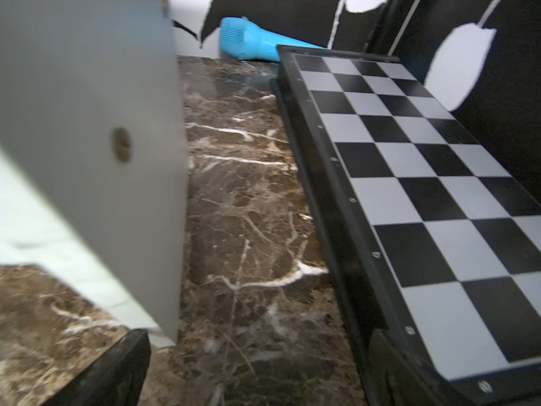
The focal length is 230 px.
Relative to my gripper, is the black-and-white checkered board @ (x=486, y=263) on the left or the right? right
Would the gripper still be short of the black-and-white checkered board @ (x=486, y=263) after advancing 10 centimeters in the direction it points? no
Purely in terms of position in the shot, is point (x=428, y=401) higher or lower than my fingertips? lower
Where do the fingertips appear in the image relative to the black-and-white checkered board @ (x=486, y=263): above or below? below
